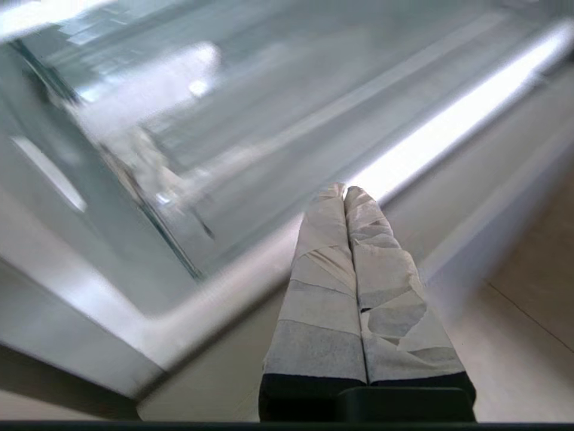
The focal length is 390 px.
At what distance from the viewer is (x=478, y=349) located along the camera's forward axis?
104.4 centimetres

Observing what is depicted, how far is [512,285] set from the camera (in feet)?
3.73

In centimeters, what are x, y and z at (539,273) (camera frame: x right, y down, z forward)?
(76.3, 17.4, 114.7)

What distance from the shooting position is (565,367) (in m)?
0.99

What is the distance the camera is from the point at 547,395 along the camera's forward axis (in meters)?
0.96

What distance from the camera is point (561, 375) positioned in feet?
3.23

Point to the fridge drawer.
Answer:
[261, 137]

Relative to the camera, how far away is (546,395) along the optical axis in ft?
3.15

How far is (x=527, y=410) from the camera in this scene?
0.95 metres

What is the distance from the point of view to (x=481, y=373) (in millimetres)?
1007
